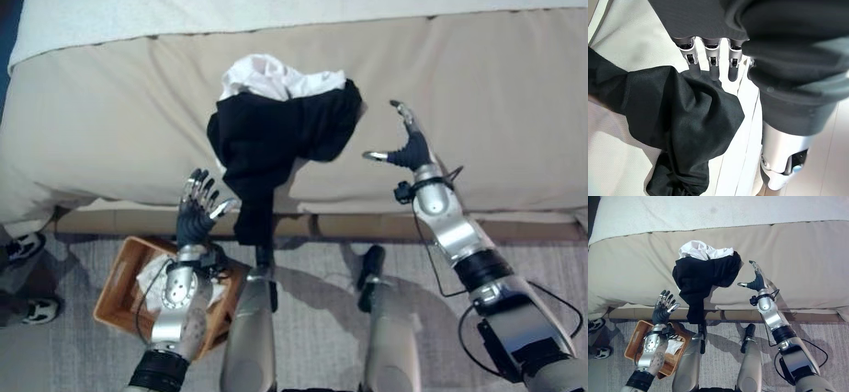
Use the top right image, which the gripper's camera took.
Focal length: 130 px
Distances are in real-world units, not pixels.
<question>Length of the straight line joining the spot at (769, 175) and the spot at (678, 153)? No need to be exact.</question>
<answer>Around 0.22 m.</answer>
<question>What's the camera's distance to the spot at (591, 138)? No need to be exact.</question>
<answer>Around 0.25 m.</answer>
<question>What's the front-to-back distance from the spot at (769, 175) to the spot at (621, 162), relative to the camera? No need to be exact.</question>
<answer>Around 0.17 m.</answer>
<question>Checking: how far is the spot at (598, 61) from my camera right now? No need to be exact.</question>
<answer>Around 0.25 m.</answer>
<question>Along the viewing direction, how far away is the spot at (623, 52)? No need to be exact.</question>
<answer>Around 0.27 m.</answer>
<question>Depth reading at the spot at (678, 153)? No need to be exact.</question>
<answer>Around 0.26 m.</answer>
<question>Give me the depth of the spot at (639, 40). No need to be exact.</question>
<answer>Around 0.27 m.</answer>
